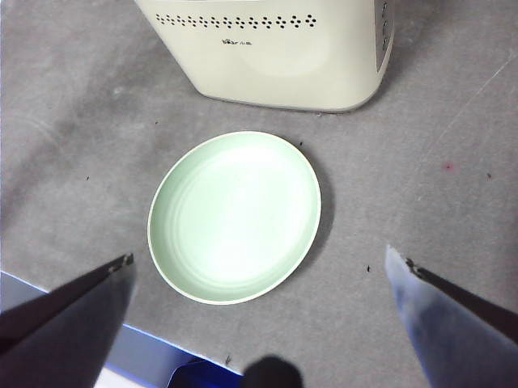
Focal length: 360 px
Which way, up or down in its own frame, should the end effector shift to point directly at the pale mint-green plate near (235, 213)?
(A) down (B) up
(A)
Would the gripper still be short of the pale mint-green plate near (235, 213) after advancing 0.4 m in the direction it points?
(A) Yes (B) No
(B)
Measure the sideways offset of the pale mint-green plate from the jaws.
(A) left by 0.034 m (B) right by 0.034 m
(A)
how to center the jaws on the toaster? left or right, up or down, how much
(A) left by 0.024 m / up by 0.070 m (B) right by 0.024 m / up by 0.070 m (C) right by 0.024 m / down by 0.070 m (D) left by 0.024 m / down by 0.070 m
(B)
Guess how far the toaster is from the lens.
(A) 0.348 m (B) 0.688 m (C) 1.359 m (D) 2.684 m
(A)
